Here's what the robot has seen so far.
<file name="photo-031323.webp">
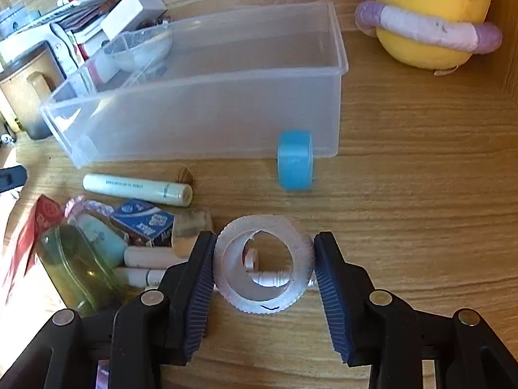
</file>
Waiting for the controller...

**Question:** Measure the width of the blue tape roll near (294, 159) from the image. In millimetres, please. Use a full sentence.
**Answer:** The blue tape roll near (294, 159) has a width of 22 mm.

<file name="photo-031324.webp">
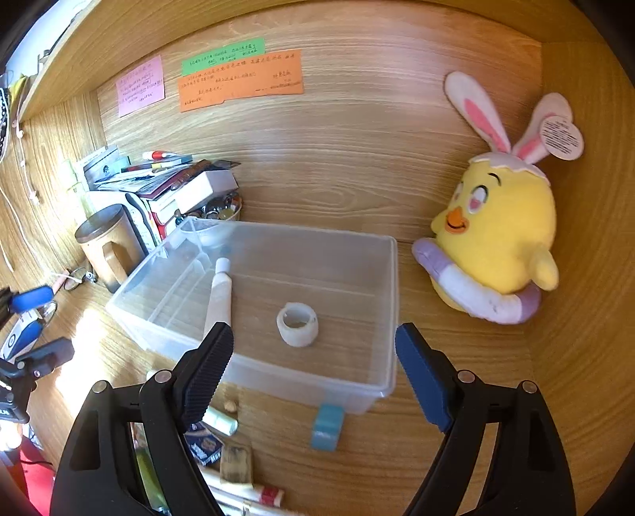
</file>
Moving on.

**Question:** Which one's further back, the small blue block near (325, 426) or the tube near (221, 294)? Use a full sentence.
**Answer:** Of the pair the small blue block near (325, 426) and the tube near (221, 294), the one farther out is the tube.

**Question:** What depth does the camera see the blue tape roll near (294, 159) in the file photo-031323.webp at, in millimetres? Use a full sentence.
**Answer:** From the look of it, the blue tape roll near (294, 159) in the file photo-031323.webp is 178 mm from the camera.

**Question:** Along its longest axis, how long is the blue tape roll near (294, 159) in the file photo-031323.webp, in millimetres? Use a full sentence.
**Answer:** A ruler laid along the blue tape roll near (294, 159) in the file photo-031323.webp would read about 38 mm.

